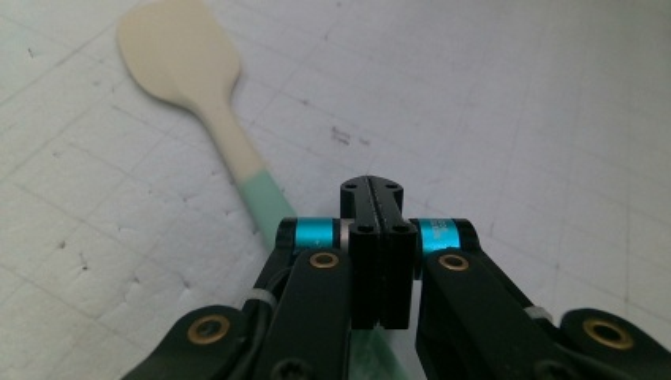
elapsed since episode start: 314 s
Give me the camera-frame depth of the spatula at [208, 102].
~13.2 cm
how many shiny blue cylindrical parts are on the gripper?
There are two shiny blue cylindrical parts.
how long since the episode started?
314 s
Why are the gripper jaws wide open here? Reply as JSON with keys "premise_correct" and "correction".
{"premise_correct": false, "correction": "The gripper jaws aren't wide open, they're closed together."}
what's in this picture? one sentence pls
A black robot gripper with blue parts sits over a cream spatula with a mint green handle, lying on a white surface marked with faint grid lines.
